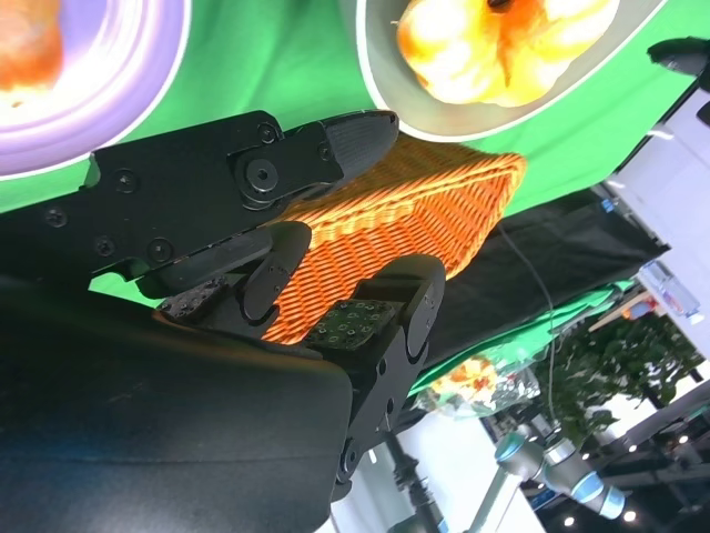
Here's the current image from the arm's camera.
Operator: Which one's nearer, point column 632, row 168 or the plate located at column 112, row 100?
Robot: plate located at column 112, row 100
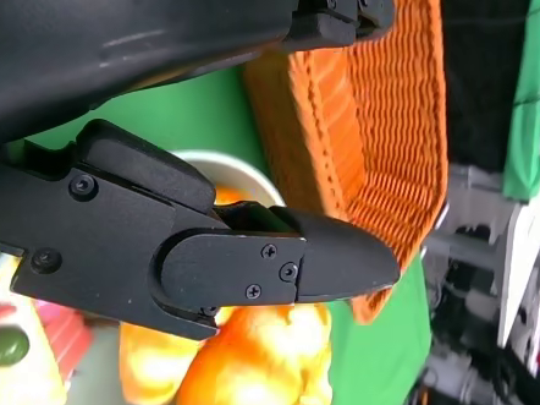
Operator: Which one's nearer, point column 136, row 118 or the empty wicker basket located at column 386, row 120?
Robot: point column 136, row 118
